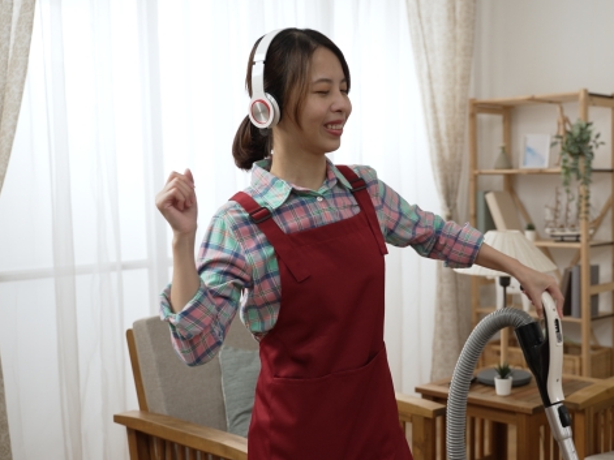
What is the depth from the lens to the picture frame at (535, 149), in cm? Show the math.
Opposite edges: (535, 133), (535, 168)
True size across the view: about 18.3 cm
Size in the image = 168 - 133 = 35 px
Focal length: about 900 px
Depth = focal length * true size / size in the image = 900 * 18.3 / 35 = 470.6 cm
